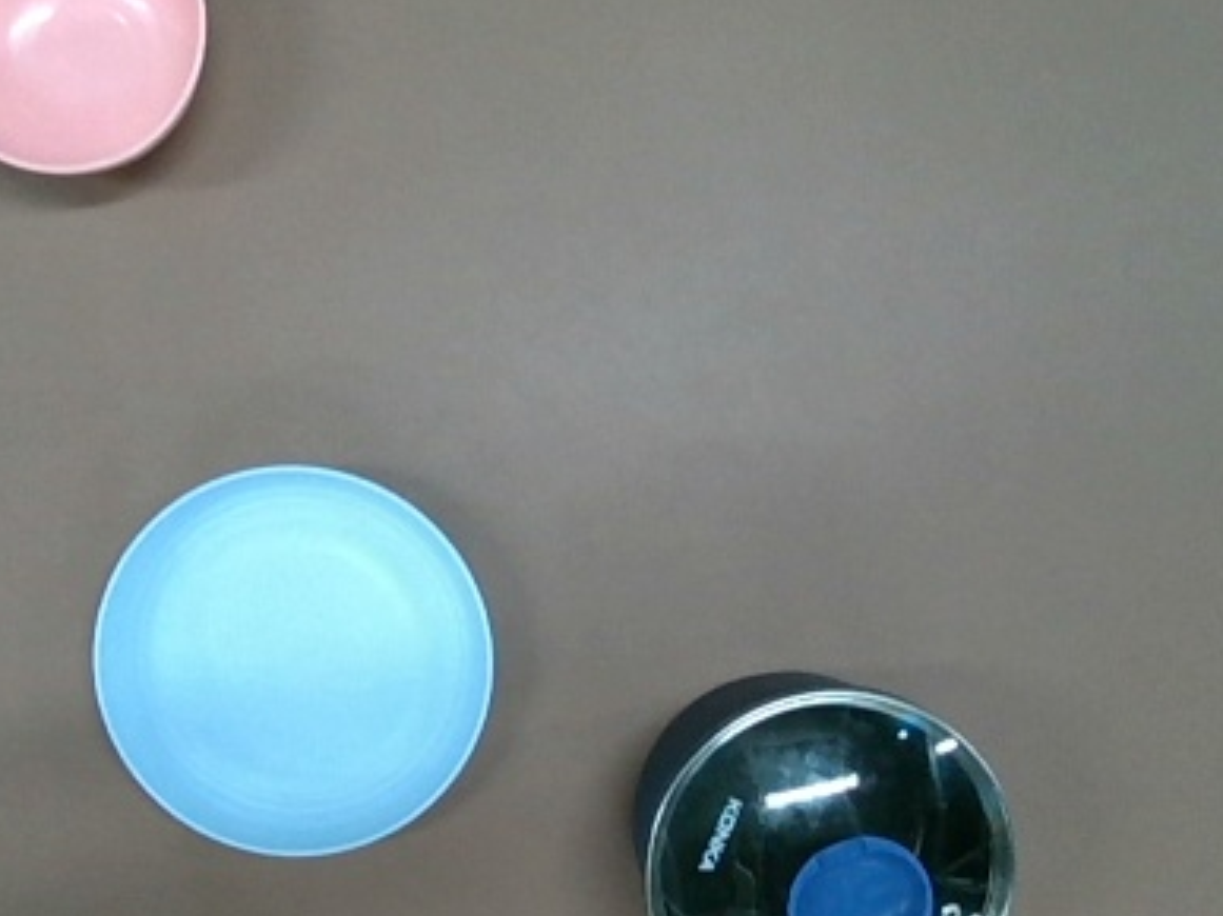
Where along the depth axis is the blue plate at [295, 649], counting from the camera? Measure in metres. Roughly is fine. Digits only.
0.63
Verify: width of the blue plate at [295, 649] > 0.43 meters? Write 1 for yes and 0 for no.
0
what depth is the pink plate at [55, 7] at
Measure in metres. Roughly is fine. Digits only.
0.59
Let me check the distance from the pink plate at [55, 7] to the blue plate at [295, 649]. Measure in metres. Roughly is fine. Digits only.
0.34
